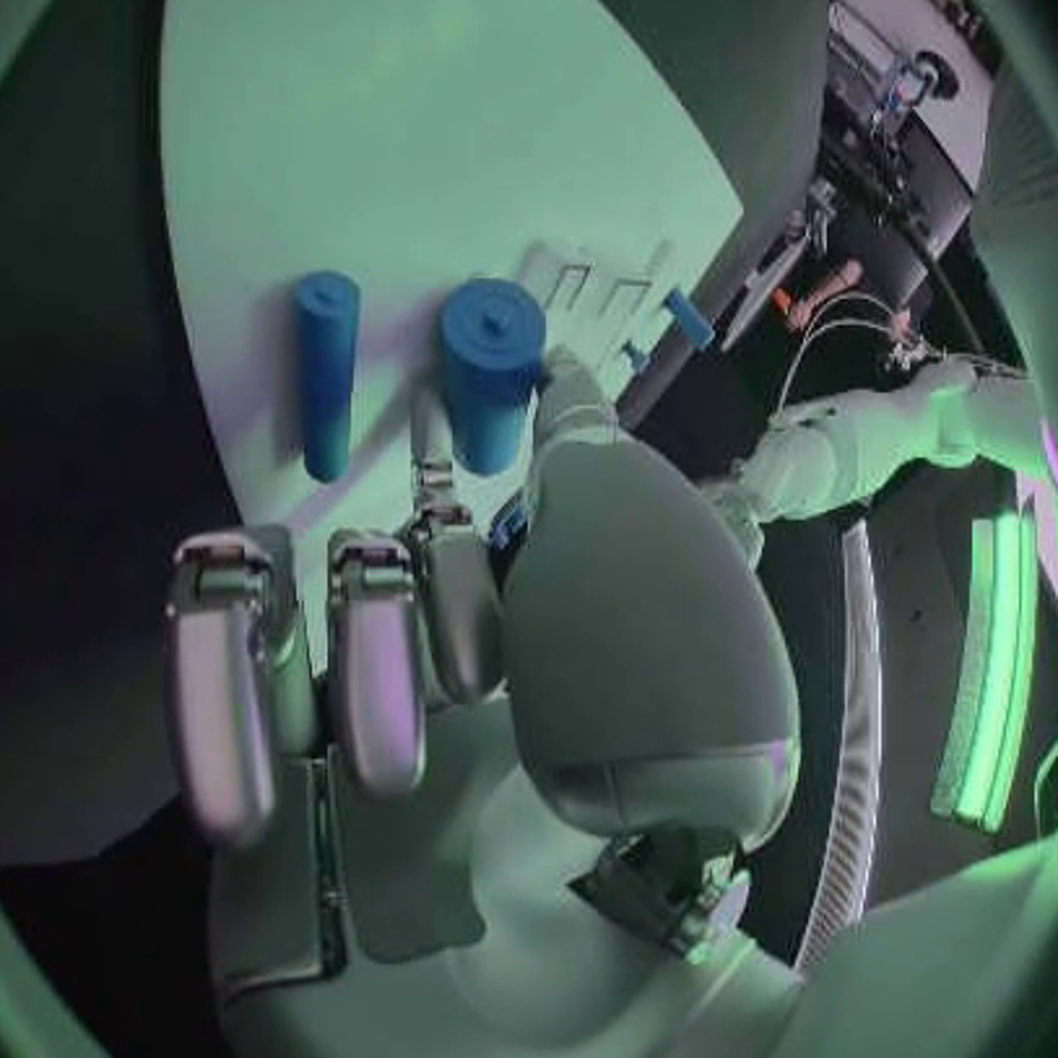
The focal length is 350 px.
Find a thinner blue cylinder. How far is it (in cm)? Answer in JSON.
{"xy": [326, 302], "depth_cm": 6.5}
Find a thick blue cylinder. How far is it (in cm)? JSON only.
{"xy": [490, 328], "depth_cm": 10.7}
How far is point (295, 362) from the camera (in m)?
0.081
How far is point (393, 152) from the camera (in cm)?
6.2
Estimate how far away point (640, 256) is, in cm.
17.3
